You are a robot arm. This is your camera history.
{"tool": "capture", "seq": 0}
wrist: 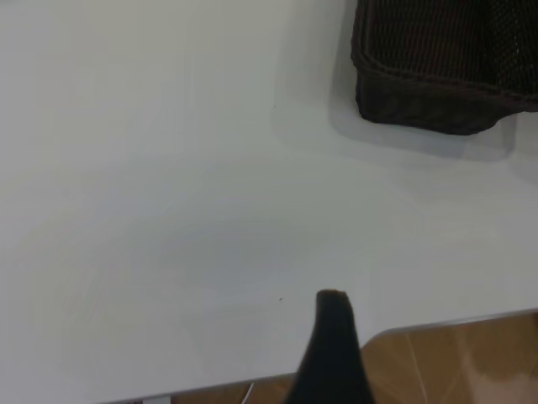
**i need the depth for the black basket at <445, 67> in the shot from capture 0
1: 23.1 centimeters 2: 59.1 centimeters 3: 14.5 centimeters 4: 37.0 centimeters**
2

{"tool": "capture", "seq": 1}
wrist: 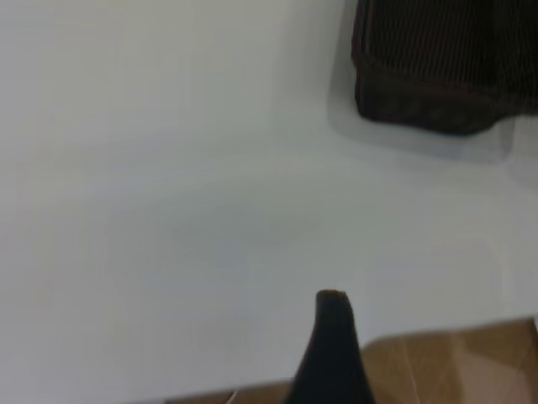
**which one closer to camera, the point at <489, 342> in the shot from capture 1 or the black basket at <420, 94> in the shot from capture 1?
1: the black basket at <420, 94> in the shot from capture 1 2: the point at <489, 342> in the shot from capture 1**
1

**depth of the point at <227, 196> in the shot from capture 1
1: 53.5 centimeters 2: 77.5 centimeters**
1

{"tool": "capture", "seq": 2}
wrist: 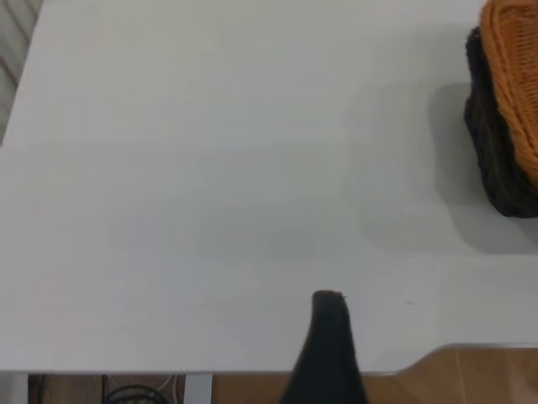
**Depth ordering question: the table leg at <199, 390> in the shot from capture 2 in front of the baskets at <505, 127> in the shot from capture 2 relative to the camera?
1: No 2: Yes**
1

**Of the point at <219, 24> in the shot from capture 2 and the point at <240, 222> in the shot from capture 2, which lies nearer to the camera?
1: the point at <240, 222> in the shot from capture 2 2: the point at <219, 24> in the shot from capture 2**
1

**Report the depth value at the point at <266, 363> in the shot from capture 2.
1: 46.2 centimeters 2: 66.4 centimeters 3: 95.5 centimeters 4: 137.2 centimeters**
1

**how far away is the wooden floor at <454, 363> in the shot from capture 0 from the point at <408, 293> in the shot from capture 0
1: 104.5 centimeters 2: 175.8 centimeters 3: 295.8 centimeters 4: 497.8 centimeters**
1

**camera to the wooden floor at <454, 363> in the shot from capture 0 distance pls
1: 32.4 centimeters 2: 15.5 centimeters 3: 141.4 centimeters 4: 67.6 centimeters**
3

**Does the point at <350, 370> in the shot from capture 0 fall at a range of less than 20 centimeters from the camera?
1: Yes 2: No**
1

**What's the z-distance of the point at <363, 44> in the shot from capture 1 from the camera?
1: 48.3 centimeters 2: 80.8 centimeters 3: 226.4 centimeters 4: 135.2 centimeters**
1

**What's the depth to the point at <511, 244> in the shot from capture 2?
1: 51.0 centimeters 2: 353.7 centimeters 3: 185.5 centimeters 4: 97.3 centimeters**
1

